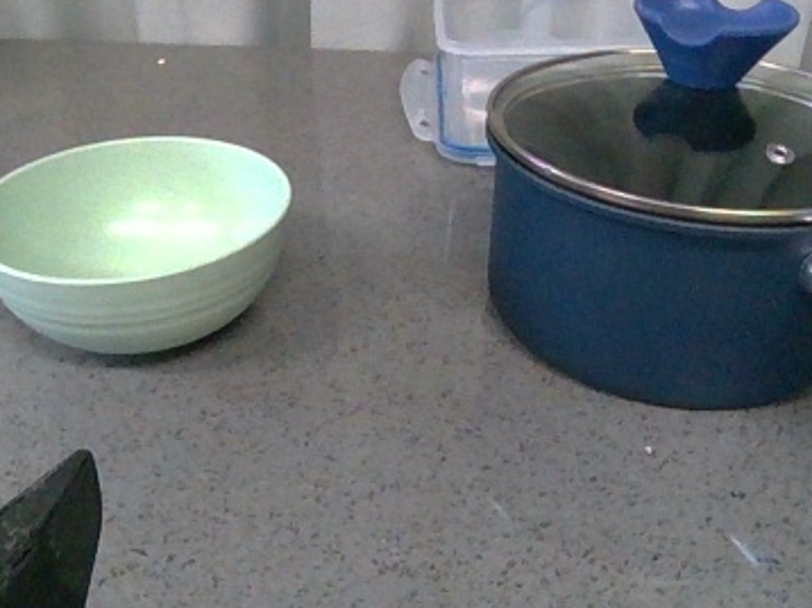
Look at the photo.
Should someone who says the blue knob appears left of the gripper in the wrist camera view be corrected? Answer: yes
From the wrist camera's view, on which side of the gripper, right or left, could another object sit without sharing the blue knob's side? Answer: left
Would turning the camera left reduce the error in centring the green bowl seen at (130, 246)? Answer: yes
